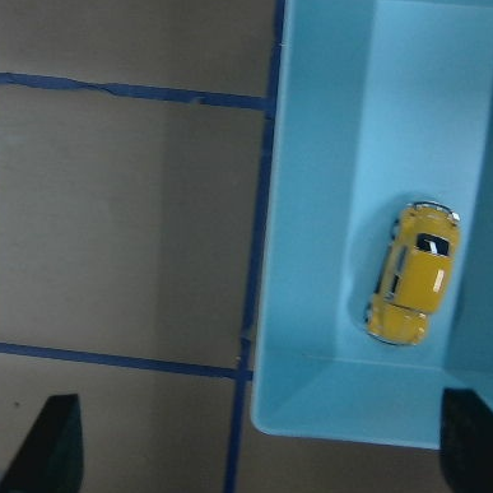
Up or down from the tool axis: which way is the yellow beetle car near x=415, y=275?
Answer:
It's down.
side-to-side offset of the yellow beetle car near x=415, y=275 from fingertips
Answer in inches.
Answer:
Maybe 5.6 in right.
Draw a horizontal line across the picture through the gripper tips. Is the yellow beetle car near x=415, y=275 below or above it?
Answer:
In the picture, the yellow beetle car near x=415, y=275 is above the gripper tips.
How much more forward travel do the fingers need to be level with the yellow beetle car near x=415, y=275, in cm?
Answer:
About 28.8 cm.
